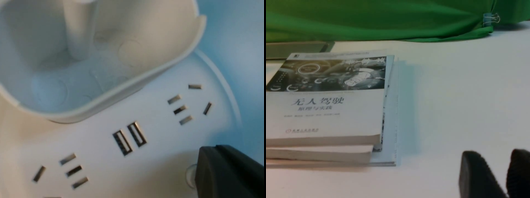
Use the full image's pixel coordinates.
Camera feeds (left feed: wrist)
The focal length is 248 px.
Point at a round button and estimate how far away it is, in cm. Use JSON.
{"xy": [190, 176], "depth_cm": 12.2}
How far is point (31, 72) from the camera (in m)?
0.118
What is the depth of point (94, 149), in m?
0.116
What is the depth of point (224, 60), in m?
0.167
